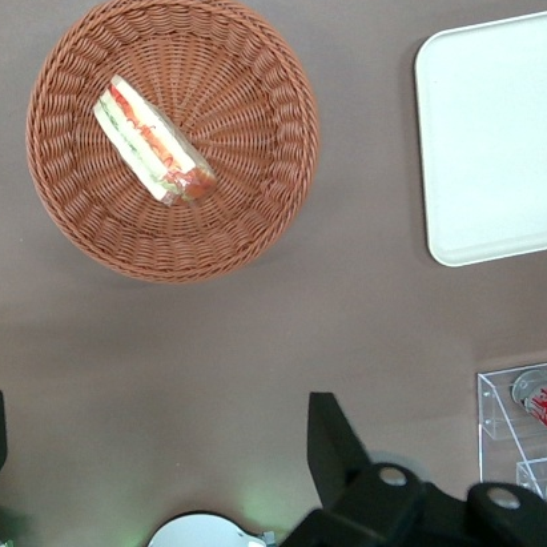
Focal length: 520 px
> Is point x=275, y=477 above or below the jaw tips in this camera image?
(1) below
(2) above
(1)
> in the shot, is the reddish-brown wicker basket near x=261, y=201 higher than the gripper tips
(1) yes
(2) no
(1)
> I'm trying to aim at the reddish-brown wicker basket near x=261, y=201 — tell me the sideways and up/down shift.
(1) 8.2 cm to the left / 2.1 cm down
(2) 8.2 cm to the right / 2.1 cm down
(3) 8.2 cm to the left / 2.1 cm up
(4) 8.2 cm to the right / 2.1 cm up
(4)
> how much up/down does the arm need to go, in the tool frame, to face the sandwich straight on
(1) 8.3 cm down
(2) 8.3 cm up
(2)
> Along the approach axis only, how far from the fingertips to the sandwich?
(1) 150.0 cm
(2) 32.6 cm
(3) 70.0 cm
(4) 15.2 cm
(2)
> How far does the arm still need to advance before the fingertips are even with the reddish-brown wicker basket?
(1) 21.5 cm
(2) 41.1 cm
(2)
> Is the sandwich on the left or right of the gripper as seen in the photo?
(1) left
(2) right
(1)
